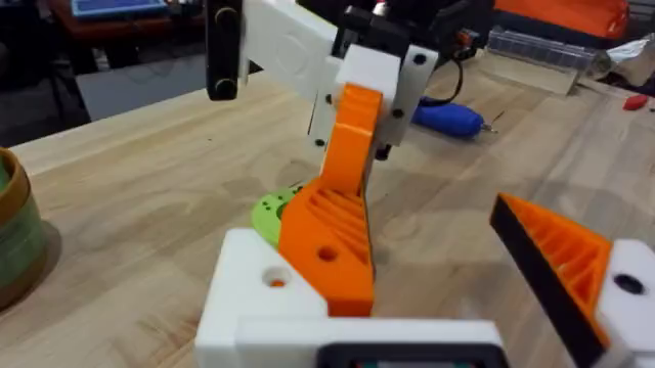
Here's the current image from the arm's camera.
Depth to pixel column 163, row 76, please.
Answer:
The depth is 1.497 metres.
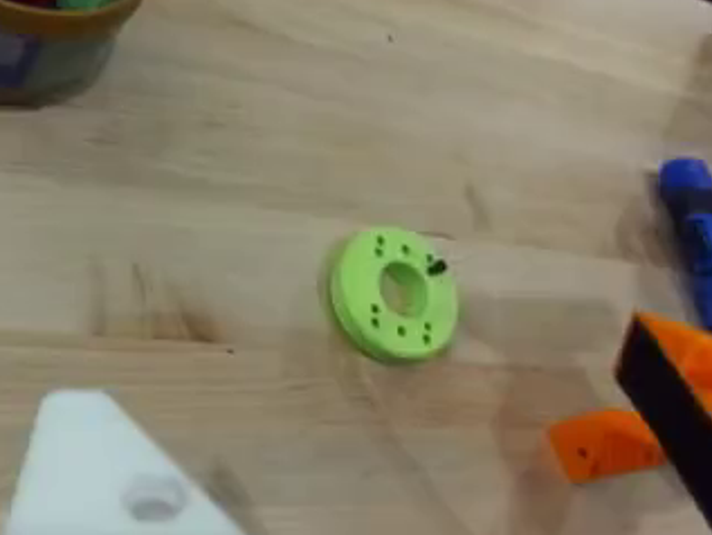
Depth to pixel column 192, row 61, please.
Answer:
The depth is 0.532 metres.
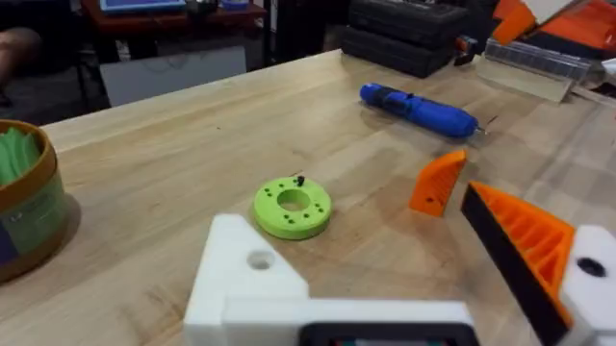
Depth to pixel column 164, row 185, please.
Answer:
The depth is 0.435 metres.
